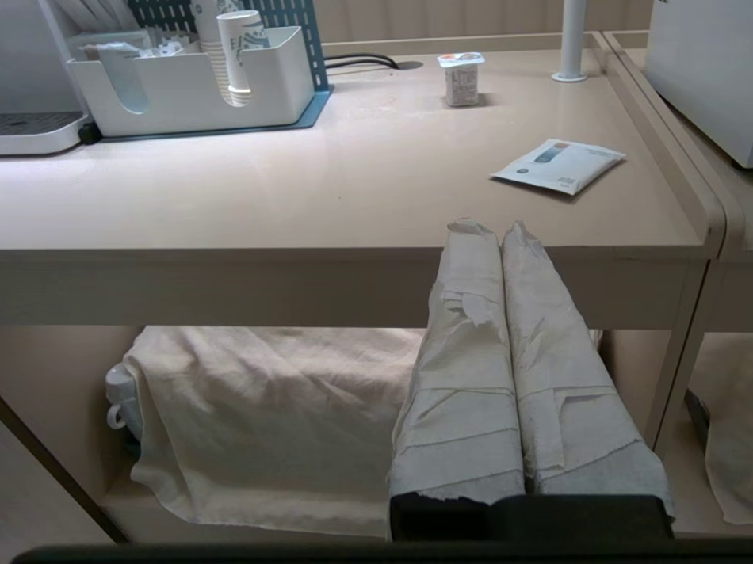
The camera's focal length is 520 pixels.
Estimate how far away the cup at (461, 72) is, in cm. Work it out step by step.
Real span ≈ 7.1 cm
Edge pixels: (460, 53), (465, 106)
Apparent span = √((465 - 460)² + (106 - 53)²) = 53 px
Depth = focal length · real span / apparent span = 520 · 7.1 / 53 = 69.7 cm
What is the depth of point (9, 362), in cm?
65.7
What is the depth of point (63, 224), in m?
0.517
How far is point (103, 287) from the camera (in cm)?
50.4
